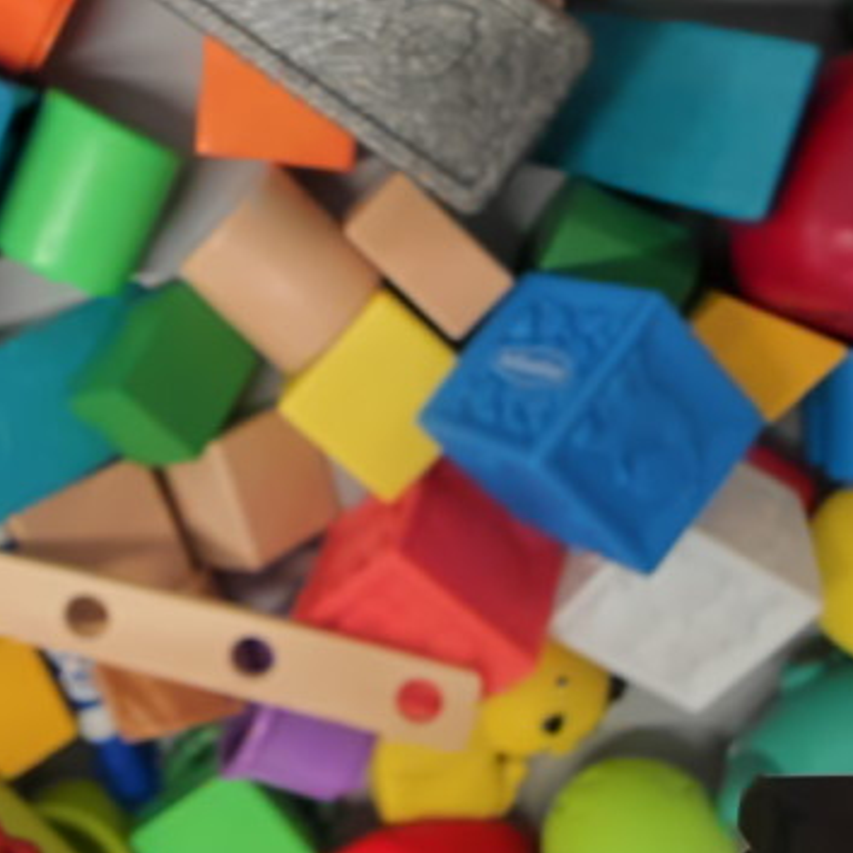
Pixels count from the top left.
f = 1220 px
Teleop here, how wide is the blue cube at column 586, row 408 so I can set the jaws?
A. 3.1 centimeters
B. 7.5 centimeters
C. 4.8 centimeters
B
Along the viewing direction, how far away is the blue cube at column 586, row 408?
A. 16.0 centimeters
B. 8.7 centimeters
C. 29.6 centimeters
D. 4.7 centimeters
C
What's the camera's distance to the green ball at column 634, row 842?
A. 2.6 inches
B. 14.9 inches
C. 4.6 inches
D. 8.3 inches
B
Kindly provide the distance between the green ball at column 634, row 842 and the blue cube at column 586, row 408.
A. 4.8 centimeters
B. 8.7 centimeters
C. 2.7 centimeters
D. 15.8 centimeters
D
